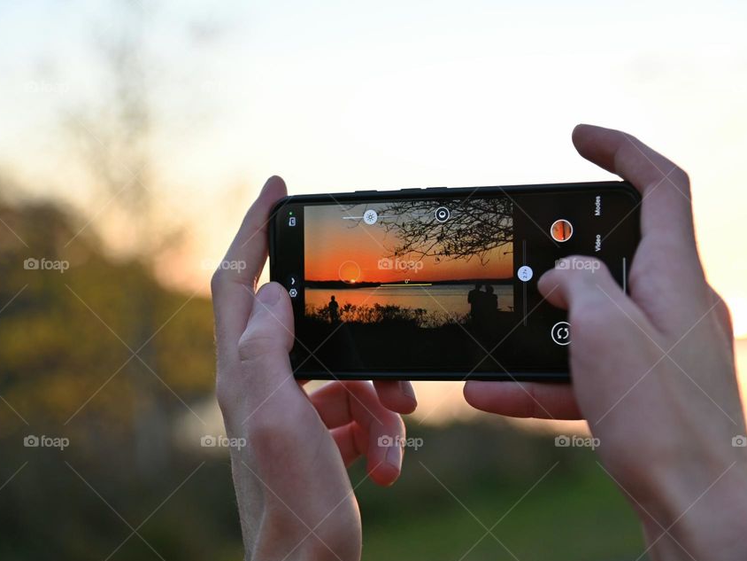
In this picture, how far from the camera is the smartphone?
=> The range from the camera to the smartphone is 405 millimetres.
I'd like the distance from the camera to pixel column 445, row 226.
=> Relative to the camera, pixel column 445, row 226 sits at a depth of 406 millimetres.
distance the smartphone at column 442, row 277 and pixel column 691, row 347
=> The real-world distance between the smartphone at column 442, row 277 and pixel column 691, row 347 is approximately 115 millimetres.
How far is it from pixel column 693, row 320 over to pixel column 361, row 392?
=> The distance separating pixel column 693, row 320 and pixel column 361, row 392 is roughly 182 millimetres.
